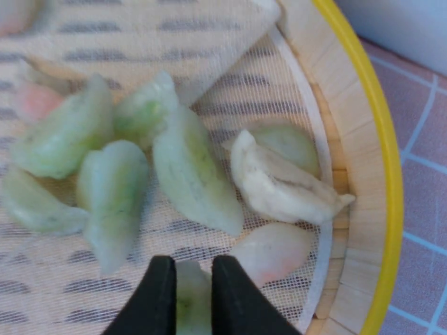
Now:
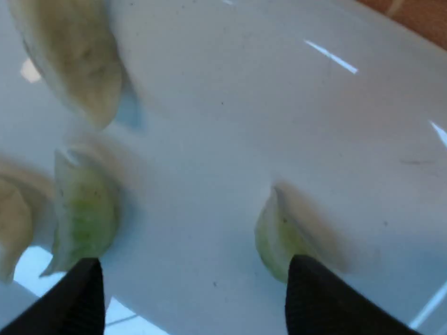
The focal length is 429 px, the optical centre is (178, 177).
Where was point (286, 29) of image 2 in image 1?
out of view
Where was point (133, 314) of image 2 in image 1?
out of view
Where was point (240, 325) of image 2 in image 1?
out of view
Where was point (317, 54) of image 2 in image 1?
out of view
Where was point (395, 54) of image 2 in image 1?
out of view
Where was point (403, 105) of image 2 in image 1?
out of view
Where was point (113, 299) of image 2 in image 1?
out of view
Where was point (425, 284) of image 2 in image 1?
out of view
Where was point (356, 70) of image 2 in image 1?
out of view
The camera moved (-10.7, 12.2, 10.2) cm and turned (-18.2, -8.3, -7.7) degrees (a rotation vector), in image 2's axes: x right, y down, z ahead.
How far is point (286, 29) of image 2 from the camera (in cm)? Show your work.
Same point in image 1: out of view, so can't triangulate
Estimated depth ≈ 14.8 cm
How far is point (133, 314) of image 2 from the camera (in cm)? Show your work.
Same point in image 1: out of view, so can't triangulate
Estimated depth ≈ 19.3 cm
